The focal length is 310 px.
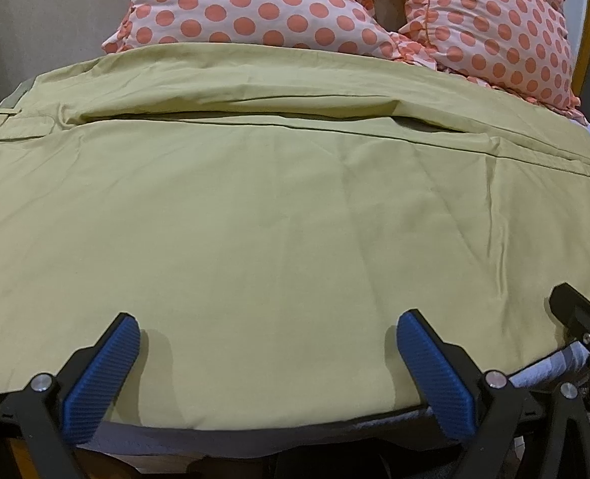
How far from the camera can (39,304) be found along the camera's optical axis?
0.107m

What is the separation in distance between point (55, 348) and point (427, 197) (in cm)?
20.9

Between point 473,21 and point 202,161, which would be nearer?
point 202,161

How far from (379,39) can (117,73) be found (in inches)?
15.07

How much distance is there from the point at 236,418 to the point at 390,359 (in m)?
0.060

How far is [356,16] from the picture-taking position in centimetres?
37.3

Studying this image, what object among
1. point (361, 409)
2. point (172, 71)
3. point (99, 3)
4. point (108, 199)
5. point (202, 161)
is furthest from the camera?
point (99, 3)

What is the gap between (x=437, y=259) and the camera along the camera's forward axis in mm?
141

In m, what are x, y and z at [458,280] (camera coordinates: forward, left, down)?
(0.132, -0.079, 0.020)

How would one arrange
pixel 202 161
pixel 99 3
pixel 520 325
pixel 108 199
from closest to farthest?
pixel 520 325
pixel 108 199
pixel 202 161
pixel 99 3

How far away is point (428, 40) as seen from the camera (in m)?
0.408

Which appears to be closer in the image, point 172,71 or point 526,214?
point 526,214

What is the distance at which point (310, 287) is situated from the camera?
0.129 meters

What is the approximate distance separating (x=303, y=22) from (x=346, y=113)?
0.230 m

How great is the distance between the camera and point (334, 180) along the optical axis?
0.180 meters

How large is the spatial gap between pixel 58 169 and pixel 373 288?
0.226 metres

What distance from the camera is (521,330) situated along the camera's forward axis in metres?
0.113

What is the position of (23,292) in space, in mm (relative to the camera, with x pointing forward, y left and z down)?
(109, 135, 28)

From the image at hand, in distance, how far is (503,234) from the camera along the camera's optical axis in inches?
6.21

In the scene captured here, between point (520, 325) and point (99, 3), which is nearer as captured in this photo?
point (520, 325)

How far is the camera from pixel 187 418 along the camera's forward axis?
0.291 feet

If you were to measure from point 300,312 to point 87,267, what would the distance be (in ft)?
0.340

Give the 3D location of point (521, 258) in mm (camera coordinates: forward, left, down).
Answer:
(145, -133, 12)
